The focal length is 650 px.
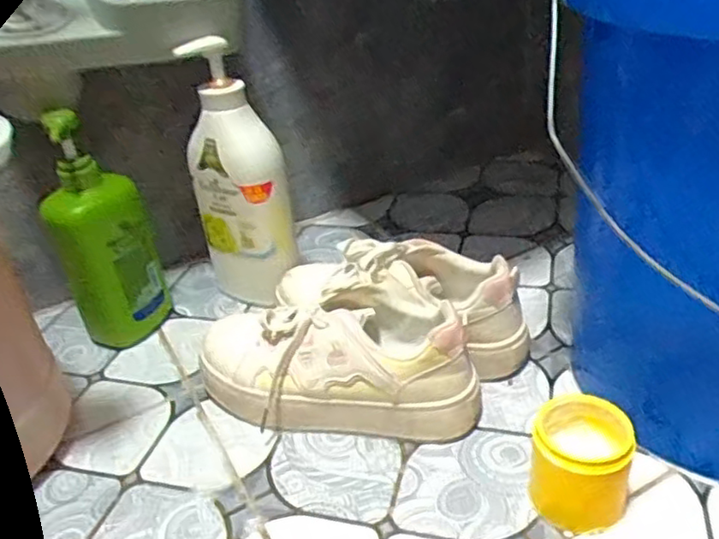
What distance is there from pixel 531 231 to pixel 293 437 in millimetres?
418

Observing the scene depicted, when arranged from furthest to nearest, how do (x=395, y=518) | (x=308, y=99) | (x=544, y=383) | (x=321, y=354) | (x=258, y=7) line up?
(x=308, y=99)
(x=258, y=7)
(x=544, y=383)
(x=321, y=354)
(x=395, y=518)

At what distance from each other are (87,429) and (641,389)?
47.0cm

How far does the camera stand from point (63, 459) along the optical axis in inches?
21.60

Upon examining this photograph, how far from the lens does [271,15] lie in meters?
0.75

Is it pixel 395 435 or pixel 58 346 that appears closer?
pixel 395 435

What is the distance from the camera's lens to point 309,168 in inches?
33.17

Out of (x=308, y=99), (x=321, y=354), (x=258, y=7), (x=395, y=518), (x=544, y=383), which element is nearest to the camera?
(x=395, y=518)

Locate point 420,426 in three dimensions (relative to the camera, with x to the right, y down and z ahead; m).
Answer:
(0.049, 0.127, 0.521)

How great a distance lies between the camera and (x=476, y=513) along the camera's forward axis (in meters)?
0.47

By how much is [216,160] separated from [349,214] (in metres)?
0.28

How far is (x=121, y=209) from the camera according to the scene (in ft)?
2.04

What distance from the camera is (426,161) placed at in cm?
93.9

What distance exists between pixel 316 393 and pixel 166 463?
0.14 m

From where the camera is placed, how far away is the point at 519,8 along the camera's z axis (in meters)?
0.87

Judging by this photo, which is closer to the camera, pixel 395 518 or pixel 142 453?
pixel 395 518

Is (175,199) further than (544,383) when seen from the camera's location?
Yes

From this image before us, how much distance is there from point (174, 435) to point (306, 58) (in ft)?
1.47

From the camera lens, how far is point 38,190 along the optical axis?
2.198 ft

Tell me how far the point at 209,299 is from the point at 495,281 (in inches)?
13.47

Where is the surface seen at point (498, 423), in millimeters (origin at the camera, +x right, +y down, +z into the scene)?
(116, 128, 537)

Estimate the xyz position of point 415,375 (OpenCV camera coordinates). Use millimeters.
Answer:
(43, 81, 494)

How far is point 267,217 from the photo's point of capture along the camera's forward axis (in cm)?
64.9
